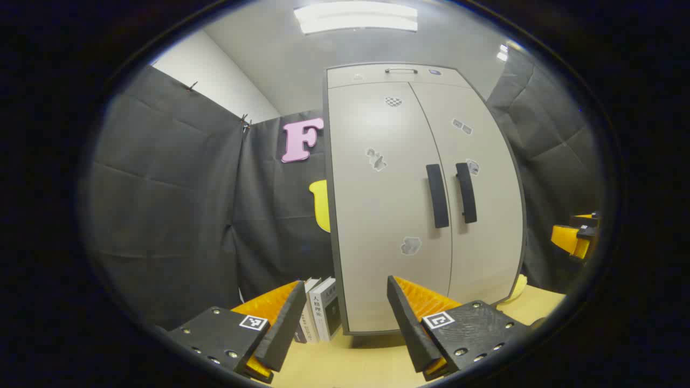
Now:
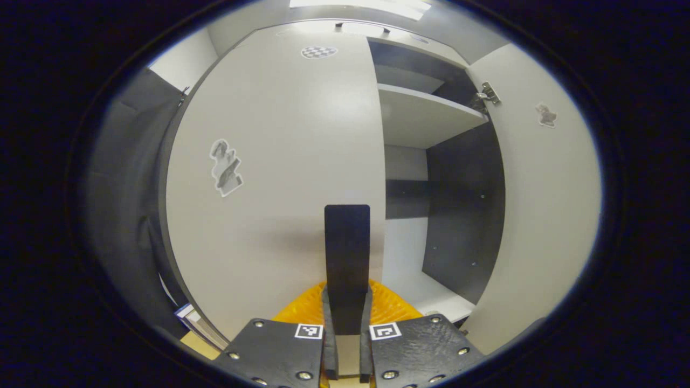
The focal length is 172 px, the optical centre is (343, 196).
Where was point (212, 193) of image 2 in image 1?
[371, 172]
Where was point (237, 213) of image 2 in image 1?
[386, 178]
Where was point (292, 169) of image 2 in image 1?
[407, 159]
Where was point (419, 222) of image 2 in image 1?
hidden
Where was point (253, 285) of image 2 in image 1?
[394, 211]
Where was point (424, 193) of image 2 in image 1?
hidden
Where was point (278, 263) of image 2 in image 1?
[407, 197]
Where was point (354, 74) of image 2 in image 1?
[416, 117]
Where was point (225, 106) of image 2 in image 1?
[362, 133]
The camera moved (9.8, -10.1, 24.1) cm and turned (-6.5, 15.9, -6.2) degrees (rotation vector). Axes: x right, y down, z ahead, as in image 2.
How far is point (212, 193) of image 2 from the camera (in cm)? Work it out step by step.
Same point in image 1: (371, 172)
Lens distortion: too large to triangulate
Depth ≈ 13.7 cm
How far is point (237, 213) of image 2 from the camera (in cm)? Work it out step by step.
Same point in image 1: (386, 178)
Lens distortion: too large to triangulate
Depth ≈ 13.9 cm
